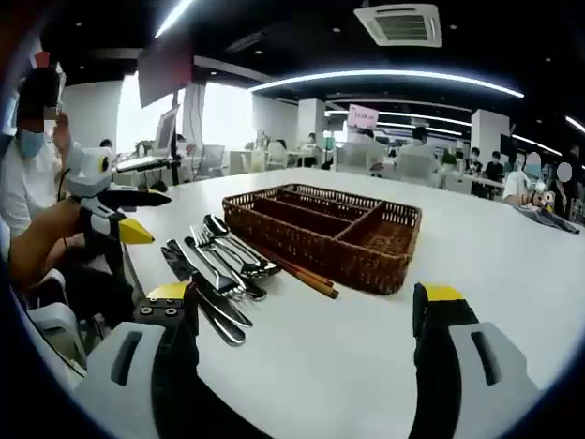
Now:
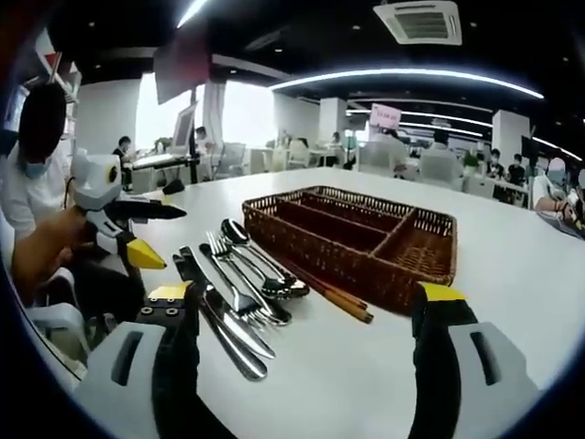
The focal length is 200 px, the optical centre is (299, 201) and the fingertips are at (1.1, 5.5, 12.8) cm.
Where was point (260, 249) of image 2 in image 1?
[238, 240]
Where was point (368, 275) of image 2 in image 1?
[334, 258]
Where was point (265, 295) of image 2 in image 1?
[243, 276]
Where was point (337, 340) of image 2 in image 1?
[307, 311]
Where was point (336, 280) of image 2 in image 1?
[305, 262]
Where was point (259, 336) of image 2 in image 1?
[237, 308]
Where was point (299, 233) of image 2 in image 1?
[273, 223]
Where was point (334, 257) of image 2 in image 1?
[303, 244]
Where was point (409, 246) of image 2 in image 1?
[376, 235]
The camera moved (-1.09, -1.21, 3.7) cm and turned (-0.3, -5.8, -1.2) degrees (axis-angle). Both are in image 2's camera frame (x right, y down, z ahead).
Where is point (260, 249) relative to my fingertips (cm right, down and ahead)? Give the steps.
Same point in image 1: (238, 240)
Lens distortion: small
With the camera's turn undone = (238, 240) rotated by (0.3, 5.8, 1.2) degrees = (259, 237)
Shift in y = 237 - 249 = -12 px
Pixels from centre = 237 - 201 = 36 px
Depth = (focal length · move down - pixels from centre · move ahead) / shift = (200 · (-1.21) - 36 · 3.7) / (-12) = (-242 - 133.2) / (-12) = -375.2 / (-12) = 31.3 cm
Right of the camera ≈ -6.5 cm
Down from the camera ≈ 7.7 cm
From the fingertips = (right, down, depth) - fingertips = (-6.5, 7.7, 31.3) - (1.1, 5.5, 12.8) = (-7.6, 2.2, 18.5) cm
Would the fingertips close on that exact spot? no
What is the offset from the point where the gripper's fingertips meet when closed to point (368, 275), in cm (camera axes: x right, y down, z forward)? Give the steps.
Same point in image 1: (334, 258)
Lens distortion: too large to triangulate
Estimated depth ≈ 19.7 cm
Right of the camera ≈ 7.5 cm
Down from the camera ≈ 8.0 cm
From the fingertips = (right, down, depth) - fingertips = (7.5, 8.0, 19.7) - (1.1, 5.5, 12.8) = (6.4, 2.5, 6.9) cm
Would the fingertips close on that exact spot? no
